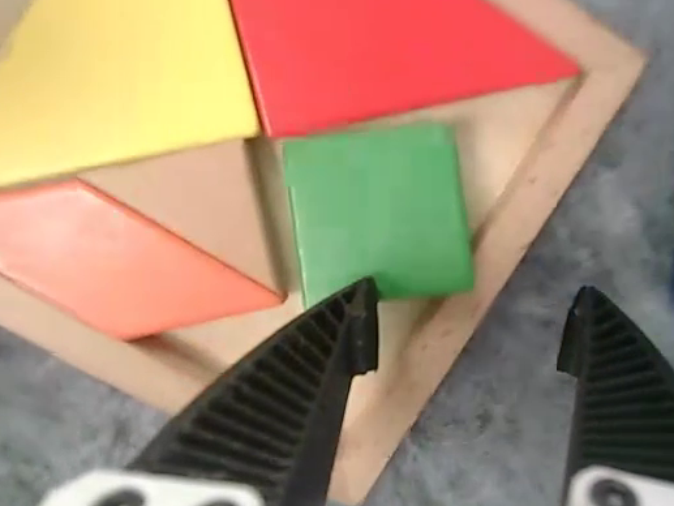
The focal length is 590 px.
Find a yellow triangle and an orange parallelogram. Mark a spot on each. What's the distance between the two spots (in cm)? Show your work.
Yellow triangle: at (125, 51), depth ≈ 12.1 cm
Orange parallelogram: at (125, 266), depth ≈ 12.7 cm
Offset in the image plane ≈ 4.5 cm
Depth offset = 12.7 - 12.1 = 0.6 cm
Straight-line distance = √(offset in the image plane² + depth offset²) = √(4.5² + 0.6²) = 4.5 cm
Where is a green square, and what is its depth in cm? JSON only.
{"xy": [374, 209], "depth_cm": 13.1}
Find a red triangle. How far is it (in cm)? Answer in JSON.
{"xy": [365, 12], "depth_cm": 12.7}
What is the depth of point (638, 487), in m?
0.073
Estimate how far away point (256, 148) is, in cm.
13.3
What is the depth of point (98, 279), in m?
0.127
